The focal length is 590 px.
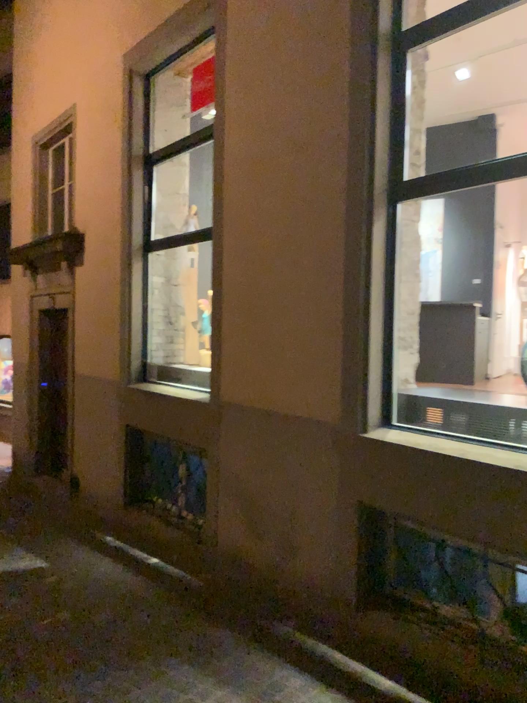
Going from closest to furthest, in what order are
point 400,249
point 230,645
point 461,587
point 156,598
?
point 461,587 < point 230,645 < point 400,249 < point 156,598

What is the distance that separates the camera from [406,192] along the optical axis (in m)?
3.27

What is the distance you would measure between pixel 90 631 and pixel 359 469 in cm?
183

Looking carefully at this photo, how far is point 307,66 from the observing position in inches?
145

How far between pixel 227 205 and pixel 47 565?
303 centimetres

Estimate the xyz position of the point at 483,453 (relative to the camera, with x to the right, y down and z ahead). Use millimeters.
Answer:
(1055, 523, 2811)

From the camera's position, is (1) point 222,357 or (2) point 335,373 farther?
(1) point 222,357

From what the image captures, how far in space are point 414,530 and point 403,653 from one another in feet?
2.05

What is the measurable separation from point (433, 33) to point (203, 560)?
12.6ft

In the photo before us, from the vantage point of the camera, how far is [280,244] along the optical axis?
3889 millimetres

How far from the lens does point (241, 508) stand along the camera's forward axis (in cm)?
424

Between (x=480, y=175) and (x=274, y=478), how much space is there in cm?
225

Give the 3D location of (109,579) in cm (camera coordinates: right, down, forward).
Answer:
(-109, 168, 419)

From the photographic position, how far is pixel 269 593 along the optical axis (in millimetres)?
3873

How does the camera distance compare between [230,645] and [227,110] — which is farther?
[227,110]

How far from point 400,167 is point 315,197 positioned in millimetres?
543

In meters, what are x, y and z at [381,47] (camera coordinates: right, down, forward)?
(0.67, -1.66, 3.29)

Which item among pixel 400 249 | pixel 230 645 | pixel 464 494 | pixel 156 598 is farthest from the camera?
pixel 156 598

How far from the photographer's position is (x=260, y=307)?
4051mm

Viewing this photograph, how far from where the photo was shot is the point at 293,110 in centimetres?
378

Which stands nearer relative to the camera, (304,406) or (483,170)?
(483,170)

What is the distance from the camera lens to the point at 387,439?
3.16 m

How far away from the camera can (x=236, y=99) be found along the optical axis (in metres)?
4.30
